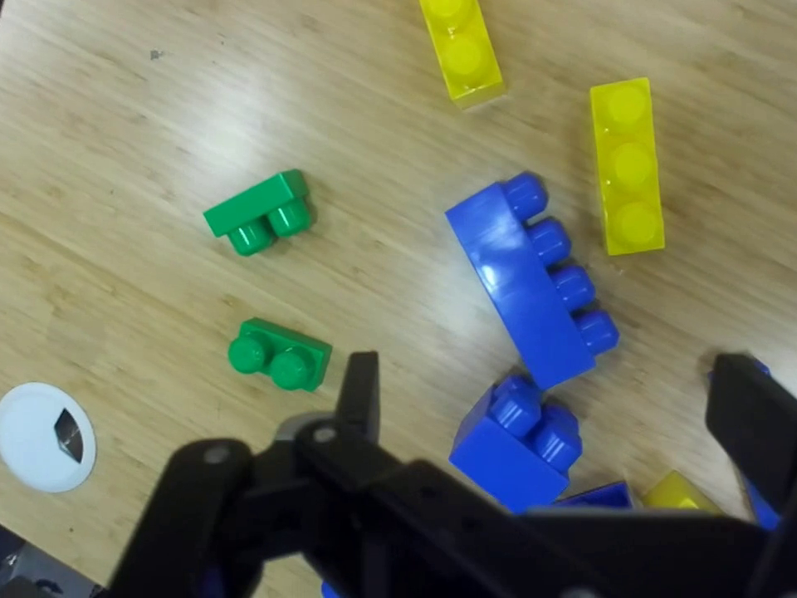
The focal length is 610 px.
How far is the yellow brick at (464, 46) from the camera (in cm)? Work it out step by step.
Physical size ≈ 3.1 cm
Edge pixels: (436, 56), (489, 39)
Size in pixels = √((489 - 436)² + (56 - 39)²) = 56 px
Depth = focal length × physical size / size in pixels = 610 × 3.1 / 56 = 33.8 cm
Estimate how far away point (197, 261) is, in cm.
44.0
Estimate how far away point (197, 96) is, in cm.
41.8
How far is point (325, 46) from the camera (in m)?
0.40
